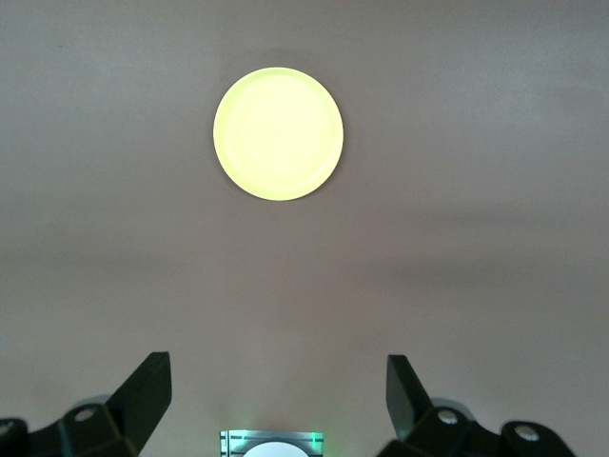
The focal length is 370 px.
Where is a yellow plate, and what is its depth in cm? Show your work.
Position in the image: (278, 124)
Edges: (231, 87), (325, 180)
Span in the image = sqrt((325 - 231)^2 + (180 - 87)^2) = 132 px
Physical span: about 18.8 cm
Depth = focal length * physical span / span in the image = 370 * 18.8 / 132 = 52.7 cm
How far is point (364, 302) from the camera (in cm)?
61.8
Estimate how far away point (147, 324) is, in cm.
62.8
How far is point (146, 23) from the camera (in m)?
0.505
